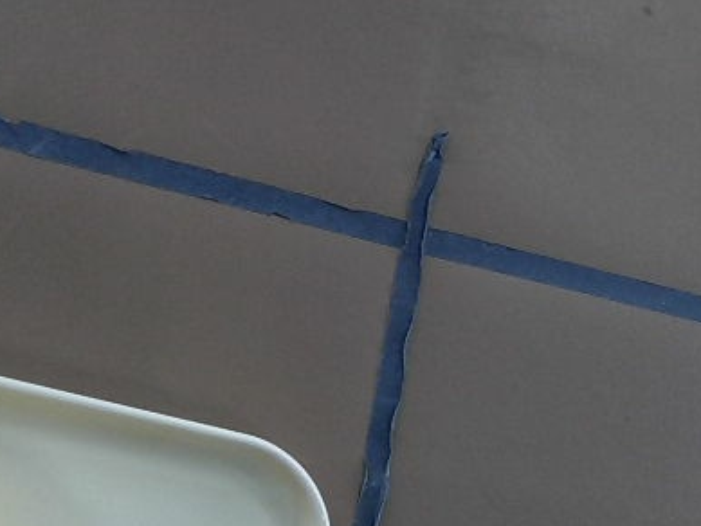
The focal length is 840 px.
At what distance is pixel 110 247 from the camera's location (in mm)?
260

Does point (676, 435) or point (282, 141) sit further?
point (676, 435)

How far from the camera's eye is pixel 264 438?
263mm

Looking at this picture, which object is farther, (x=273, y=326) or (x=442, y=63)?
(x=442, y=63)

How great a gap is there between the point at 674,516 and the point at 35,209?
0.244 meters

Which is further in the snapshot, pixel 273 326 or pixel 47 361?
pixel 273 326

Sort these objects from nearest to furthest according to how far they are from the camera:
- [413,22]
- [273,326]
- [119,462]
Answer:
[119,462], [273,326], [413,22]

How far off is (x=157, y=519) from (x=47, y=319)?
2.72 inches

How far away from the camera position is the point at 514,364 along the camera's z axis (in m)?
0.293

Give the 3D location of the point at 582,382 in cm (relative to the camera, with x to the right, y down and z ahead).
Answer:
(8.3, 4.3, 30.0)

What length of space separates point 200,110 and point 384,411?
11.6 cm

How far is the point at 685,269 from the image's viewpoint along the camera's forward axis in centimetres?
32.0

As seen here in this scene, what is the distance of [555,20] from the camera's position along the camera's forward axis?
1.052 ft

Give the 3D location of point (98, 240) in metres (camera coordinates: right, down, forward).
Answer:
(-0.078, -0.007, 0.259)

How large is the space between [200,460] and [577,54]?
7.94 inches

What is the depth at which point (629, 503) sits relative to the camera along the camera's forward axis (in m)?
0.297

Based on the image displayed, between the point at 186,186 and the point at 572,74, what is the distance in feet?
0.493

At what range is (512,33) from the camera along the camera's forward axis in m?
0.314

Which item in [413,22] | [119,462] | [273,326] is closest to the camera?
[119,462]

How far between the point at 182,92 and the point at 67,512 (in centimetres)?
13.6

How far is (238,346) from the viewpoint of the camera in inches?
10.48

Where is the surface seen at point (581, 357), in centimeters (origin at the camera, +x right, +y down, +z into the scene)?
(8.3, 3.4, 30.1)

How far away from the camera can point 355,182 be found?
287 millimetres
